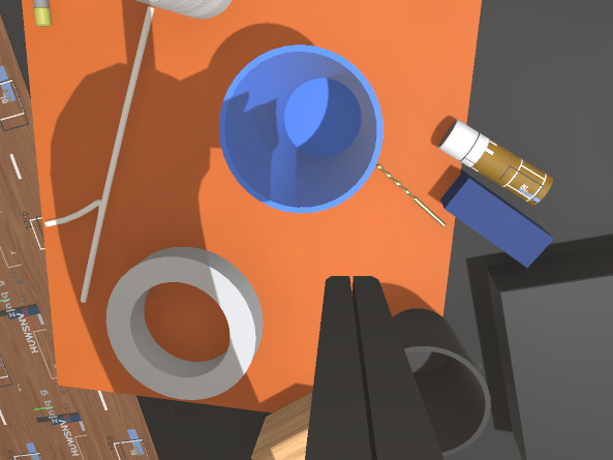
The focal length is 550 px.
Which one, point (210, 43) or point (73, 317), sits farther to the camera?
point (73, 317)

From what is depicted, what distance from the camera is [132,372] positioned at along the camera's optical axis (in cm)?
41.5

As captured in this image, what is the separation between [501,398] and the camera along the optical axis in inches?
15.89

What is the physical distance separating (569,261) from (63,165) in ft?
1.170

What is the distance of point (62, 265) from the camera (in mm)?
427

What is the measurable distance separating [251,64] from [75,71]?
182 mm

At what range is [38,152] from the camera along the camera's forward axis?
1.327ft

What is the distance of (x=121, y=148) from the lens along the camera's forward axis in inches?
15.53

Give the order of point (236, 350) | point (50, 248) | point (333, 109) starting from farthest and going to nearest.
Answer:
point (50, 248), point (236, 350), point (333, 109)

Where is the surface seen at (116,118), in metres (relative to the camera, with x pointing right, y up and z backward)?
(-0.135, 0.079, -0.389)

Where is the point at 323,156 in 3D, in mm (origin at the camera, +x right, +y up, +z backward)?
(11, 49, -371)

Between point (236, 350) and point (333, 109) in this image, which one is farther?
point (236, 350)

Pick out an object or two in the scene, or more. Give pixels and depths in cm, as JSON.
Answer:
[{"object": "cup", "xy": [301, 128], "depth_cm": 36.8}, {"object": "cube", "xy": [284, 442], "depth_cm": 37.9}, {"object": "block", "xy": [495, 219], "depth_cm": 34.1}, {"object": "battery", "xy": [495, 162], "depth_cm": 34.0}]

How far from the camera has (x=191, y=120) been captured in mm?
382

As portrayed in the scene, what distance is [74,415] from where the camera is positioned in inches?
57.73

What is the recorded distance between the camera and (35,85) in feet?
1.283

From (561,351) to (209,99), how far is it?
0.278 metres

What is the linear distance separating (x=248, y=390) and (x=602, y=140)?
0.305m
